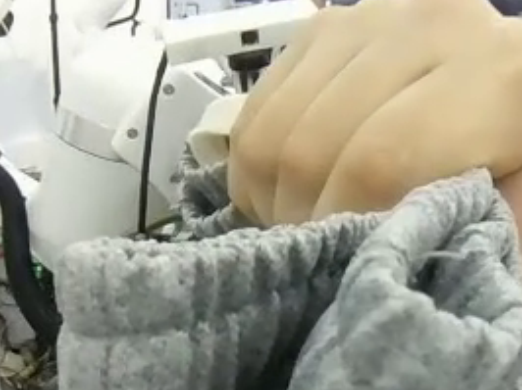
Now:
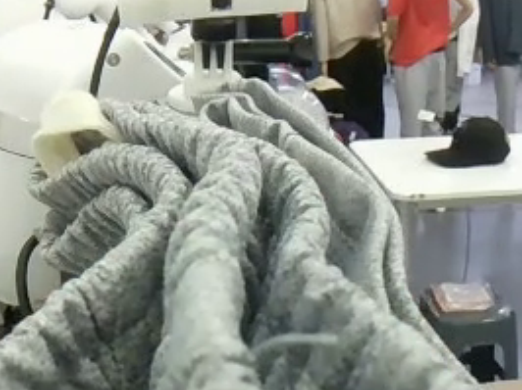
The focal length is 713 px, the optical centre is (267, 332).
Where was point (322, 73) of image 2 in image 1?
hidden
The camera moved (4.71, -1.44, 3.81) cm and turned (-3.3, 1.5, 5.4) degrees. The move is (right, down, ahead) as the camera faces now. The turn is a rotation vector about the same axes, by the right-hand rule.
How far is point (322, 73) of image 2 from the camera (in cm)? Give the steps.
Same point in image 1: hidden, so can't triangulate
Depth: about 395.2 cm
